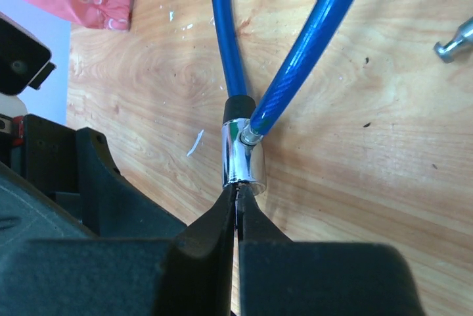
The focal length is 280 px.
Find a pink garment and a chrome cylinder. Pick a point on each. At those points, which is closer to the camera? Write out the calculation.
Pink garment: at (96, 13), depth ≈ 33.3 cm
Chrome cylinder: at (242, 156), depth ≈ 15.1 cm
Compare the depths: 15.1 < 33.3
Answer: chrome cylinder
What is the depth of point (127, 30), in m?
0.360
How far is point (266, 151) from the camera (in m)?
0.184
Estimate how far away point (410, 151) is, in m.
0.122
